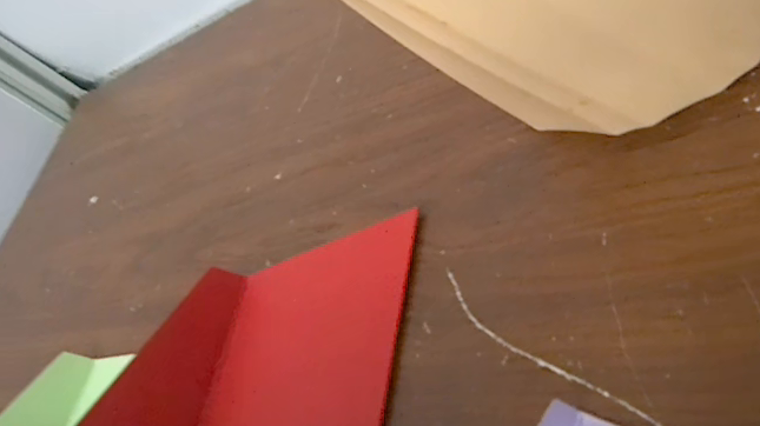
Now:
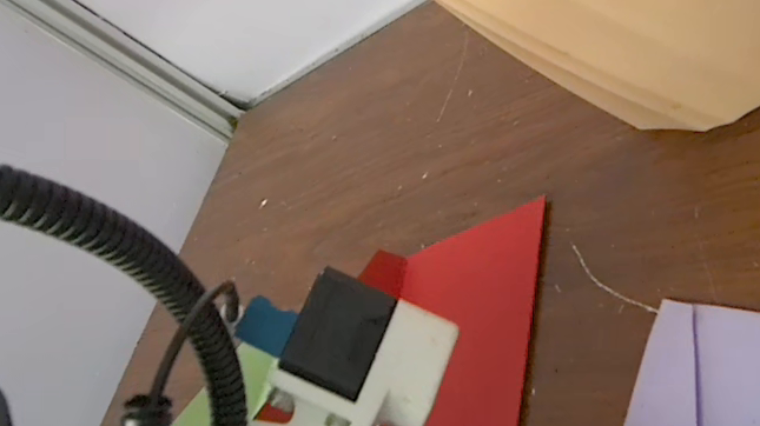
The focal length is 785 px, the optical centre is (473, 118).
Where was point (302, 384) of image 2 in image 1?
moved
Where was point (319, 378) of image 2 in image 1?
moved
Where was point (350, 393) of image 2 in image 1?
moved
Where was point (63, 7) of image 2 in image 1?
out of view
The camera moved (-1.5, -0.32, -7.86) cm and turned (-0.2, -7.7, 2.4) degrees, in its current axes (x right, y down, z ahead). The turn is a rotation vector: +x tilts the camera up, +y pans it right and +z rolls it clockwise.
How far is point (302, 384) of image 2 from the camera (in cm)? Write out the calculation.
In image 1: it moved, so can't triangulate
Depth by eye ≈ 22.3 cm
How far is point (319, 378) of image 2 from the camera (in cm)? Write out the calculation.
In image 1: it moved, so can't triangulate
Depth by eye ≈ 22.3 cm
